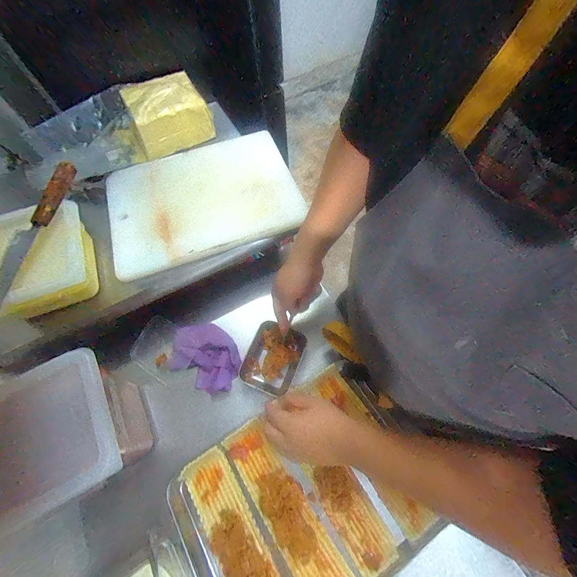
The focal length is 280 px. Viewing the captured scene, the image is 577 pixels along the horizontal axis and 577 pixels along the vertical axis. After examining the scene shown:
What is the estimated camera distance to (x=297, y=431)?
16.00 inches

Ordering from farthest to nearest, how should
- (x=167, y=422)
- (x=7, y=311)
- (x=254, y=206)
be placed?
(x=254, y=206) → (x=167, y=422) → (x=7, y=311)

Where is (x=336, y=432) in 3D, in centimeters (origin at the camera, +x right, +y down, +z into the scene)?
(6.7, 20.2, 39.4)

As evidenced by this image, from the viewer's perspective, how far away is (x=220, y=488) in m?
0.497

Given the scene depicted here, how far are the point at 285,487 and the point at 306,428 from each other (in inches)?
6.74

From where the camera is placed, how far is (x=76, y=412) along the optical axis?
40.3cm

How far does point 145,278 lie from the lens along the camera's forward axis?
1.771 feet

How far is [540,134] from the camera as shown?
163 mm

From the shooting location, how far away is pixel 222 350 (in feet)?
1.905

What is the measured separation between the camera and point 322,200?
0.461 m

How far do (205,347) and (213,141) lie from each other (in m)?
0.491

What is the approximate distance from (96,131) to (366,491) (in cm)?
92.2

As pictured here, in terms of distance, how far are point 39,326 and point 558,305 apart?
2.196 feet

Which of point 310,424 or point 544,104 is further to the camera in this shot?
point 310,424

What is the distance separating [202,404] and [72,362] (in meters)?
0.247

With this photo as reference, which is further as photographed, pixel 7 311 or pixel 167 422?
pixel 167 422

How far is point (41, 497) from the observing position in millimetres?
352

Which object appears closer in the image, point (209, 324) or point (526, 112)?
point (526, 112)

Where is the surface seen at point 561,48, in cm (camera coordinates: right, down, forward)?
(13.9, -12.2, 14.3)

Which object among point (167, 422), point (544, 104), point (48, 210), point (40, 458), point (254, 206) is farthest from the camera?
point (254, 206)

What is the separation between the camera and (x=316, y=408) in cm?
42.2

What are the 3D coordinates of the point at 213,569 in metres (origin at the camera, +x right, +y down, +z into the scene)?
(-0.122, 0.457, 0.459)

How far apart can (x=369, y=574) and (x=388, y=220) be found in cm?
53.4
